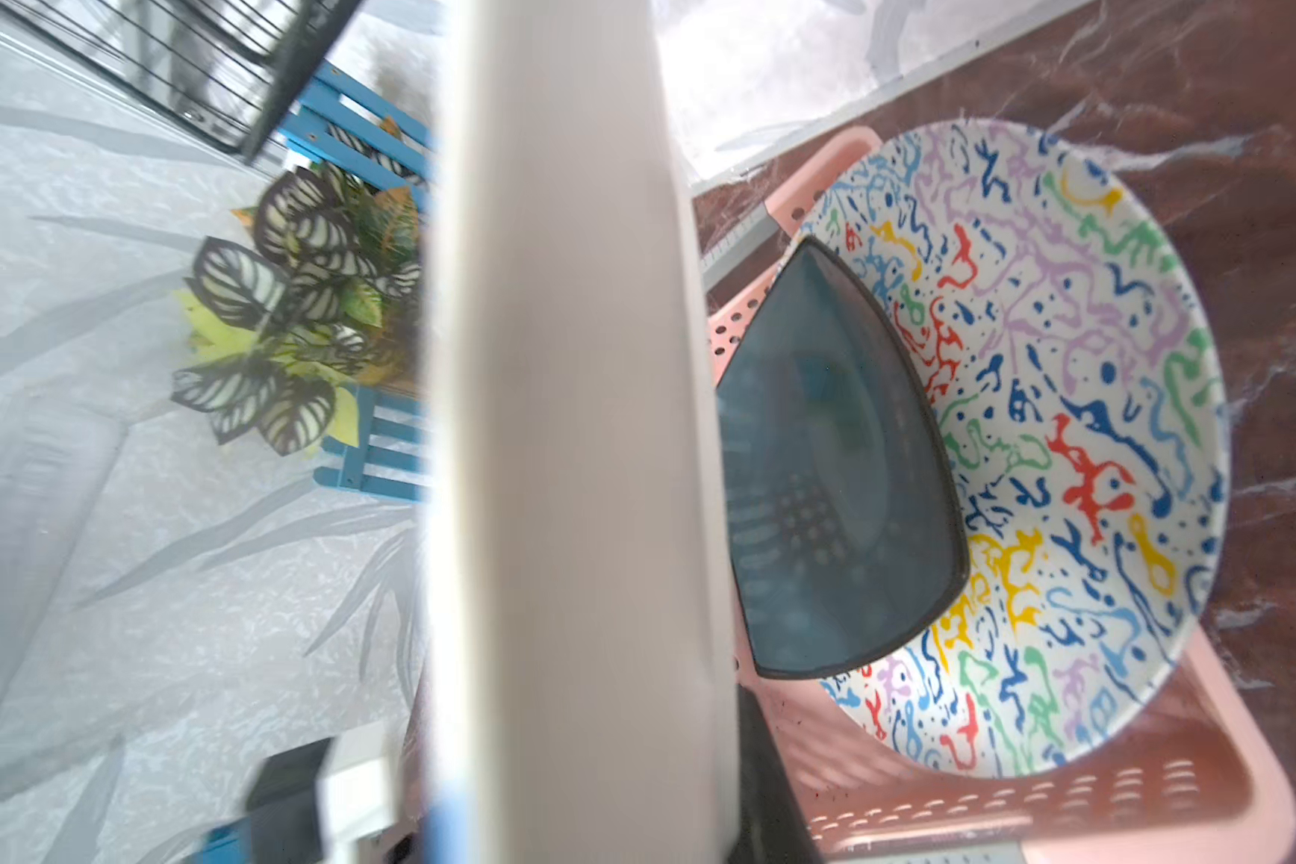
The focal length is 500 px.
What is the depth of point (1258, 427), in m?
0.196
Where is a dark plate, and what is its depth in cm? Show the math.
Pixel: (837, 496)
Endpoints: (788, 254), (871, 662)
Size in the image = √((871 − 788)² + (662 − 254)²) = 416 px
Actual size ≈ 19.3 cm
Distance = focal length × actual size ÷ size in the image = 500 × 19.3 ÷ 416 = 23.2 cm
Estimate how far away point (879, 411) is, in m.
0.214
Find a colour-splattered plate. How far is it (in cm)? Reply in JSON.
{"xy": [1070, 434], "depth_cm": 16.2}
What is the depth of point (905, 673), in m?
0.225
